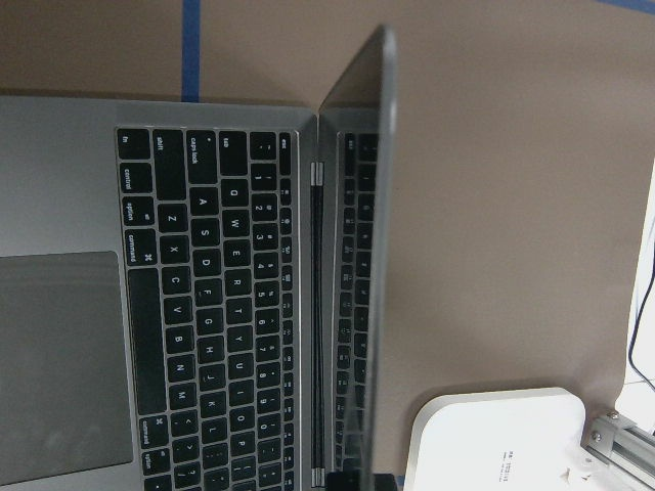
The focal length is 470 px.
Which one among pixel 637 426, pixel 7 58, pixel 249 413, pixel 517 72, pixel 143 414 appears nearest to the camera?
pixel 7 58

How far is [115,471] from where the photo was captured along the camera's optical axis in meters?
0.297

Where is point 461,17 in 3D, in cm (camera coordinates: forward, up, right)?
(33.0, 16.0, 9.3)

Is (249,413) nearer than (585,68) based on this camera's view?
Yes

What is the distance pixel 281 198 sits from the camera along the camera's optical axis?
304 millimetres

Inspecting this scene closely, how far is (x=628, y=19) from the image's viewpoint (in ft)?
1.239

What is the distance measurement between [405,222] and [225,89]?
0.501 ft

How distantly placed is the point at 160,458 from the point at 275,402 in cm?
8.1

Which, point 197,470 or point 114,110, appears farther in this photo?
point 197,470

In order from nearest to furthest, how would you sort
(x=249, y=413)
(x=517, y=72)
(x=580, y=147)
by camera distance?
1. (x=249, y=413)
2. (x=517, y=72)
3. (x=580, y=147)

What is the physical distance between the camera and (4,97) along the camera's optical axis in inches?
9.82

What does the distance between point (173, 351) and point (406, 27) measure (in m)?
0.261

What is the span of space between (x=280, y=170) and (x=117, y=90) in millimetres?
103

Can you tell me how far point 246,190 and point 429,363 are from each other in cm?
19.9

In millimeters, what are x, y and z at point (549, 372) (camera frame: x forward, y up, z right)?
(419, -111, 195)

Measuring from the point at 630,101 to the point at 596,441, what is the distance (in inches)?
12.02

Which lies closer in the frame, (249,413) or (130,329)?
(130,329)

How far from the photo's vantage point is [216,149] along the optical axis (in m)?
0.284

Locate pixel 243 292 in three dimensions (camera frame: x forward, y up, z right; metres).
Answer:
(0.306, -0.029, -0.054)

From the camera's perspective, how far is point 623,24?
377 millimetres

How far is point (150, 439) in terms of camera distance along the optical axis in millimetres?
302

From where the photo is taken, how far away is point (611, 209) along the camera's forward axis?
40.9 cm

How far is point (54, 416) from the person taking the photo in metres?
0.282
